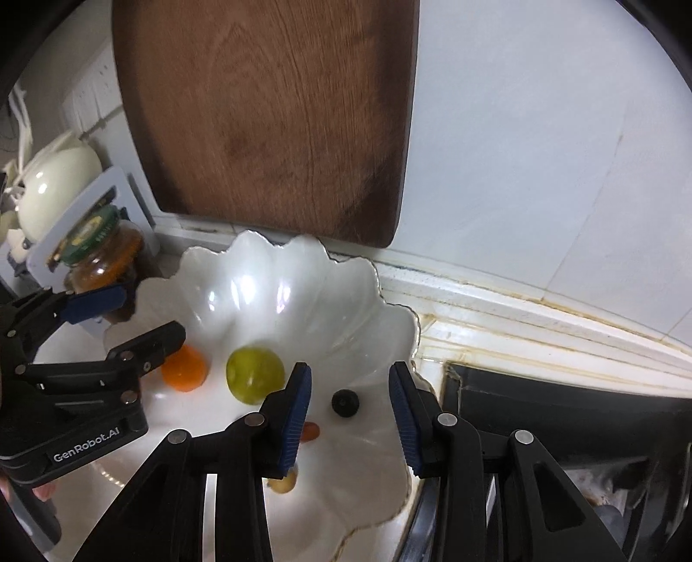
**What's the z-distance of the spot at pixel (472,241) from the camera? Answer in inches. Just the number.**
7.9

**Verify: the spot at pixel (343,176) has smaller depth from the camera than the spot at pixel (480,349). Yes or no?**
Yes.

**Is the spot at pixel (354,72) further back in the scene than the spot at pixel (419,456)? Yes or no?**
Yes.

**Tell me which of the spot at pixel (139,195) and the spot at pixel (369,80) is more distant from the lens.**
spot at pixel (139,195)

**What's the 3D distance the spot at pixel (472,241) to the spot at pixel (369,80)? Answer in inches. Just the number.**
5.9

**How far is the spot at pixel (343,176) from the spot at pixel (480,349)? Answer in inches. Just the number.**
8.0

